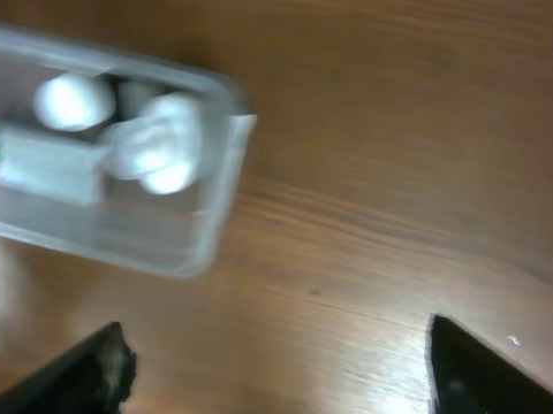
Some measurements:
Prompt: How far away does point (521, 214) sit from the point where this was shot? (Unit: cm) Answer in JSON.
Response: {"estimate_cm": 31.6}

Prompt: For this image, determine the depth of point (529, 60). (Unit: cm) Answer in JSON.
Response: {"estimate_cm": 28.9}

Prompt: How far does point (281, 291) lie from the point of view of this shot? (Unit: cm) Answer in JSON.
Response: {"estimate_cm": 35.4}

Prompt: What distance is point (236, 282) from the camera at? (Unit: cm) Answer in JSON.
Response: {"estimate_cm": 35.7}

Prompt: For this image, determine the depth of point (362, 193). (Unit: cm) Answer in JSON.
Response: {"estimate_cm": 32.5}

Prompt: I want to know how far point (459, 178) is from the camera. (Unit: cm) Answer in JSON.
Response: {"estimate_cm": 31.4}

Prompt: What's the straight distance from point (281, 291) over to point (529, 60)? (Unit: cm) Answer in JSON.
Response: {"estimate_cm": 27.7}

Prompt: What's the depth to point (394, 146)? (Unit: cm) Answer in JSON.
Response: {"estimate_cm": 31.4}

